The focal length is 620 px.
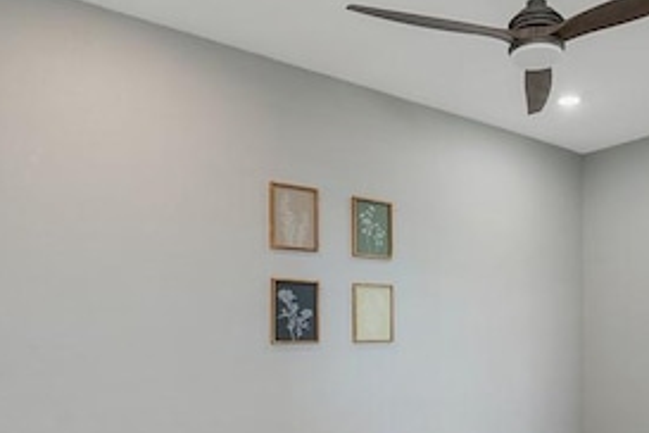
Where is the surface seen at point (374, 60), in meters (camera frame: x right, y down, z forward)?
(0.31, -0.82, 3.58)

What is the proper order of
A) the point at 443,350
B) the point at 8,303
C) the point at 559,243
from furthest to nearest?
the point at 559,243
the point at 443,350
the point at 8,303

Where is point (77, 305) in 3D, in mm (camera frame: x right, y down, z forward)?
(-1061, 426, 2975)

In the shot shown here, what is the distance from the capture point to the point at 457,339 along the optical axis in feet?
13.4

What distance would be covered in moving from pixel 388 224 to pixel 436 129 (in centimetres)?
79

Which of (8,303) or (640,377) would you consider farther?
(640,377)

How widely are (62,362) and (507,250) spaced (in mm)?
2946

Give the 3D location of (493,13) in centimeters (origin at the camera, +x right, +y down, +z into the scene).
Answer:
(79, -91, 293)

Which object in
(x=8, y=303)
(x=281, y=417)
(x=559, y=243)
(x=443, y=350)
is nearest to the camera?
(x=8, y=303)

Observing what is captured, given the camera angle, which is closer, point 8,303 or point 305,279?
point 8,303

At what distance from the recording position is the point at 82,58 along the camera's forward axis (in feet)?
10.5

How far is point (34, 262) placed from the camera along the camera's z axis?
115 inches

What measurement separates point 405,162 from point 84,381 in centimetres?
224

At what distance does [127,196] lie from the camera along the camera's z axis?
3168mm

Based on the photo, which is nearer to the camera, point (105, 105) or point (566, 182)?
point (105, 105)

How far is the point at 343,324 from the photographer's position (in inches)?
144

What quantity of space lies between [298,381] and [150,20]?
1.93 m

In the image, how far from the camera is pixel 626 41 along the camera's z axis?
3.05 m

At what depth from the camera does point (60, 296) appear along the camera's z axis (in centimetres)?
295

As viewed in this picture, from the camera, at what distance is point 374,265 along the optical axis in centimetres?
382

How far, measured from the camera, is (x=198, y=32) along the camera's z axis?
3.46 meters

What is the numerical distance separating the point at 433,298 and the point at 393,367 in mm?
562

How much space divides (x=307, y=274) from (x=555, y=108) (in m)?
1.94
